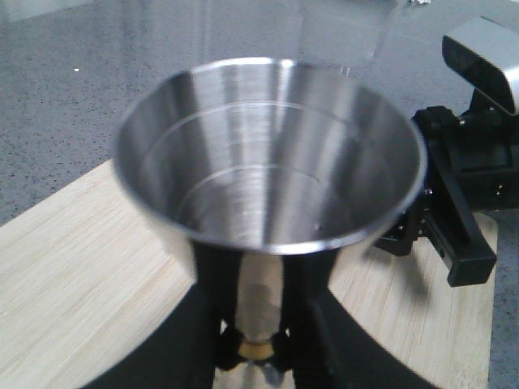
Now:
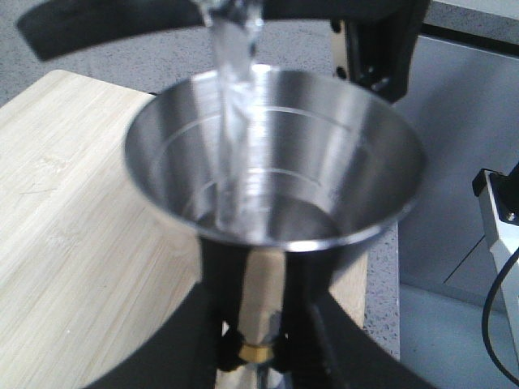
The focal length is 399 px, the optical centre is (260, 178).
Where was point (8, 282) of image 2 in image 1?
[157, 276]
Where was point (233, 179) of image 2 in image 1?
moved
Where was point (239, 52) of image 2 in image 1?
moved
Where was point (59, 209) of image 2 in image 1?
hidden
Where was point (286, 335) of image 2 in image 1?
on the gripper
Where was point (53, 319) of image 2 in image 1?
hidden
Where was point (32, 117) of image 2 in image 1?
hidden
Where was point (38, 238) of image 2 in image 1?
hidden
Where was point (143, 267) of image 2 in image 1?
hidden
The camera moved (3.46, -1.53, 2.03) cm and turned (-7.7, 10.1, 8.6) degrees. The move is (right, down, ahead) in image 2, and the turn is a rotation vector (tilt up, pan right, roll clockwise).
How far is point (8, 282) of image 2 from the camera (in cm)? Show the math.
Match in image 1: (157, 276)
Lens distortion: small
With the camera's turn undone = (157, 276) rotated by (7.7, -10.1, -8.6) degrees = (95, 245)
Disparity in x = 95 − 8 = 87 px
Pixels from centre = 95 − 260 = -165 px
Depth = (focal length × move right − pixels from centre × move ahead) / disparity = (399 × 3.46 − (-165) × 2.03) / 87 = (1380.54 − (-334.95)) / 87 = 1715.49 / 87 = 19.7 cm
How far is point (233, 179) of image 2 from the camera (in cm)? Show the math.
Match in image 1: it moved, so can't triangulate
Depth by eye ≈ 12.0 cm
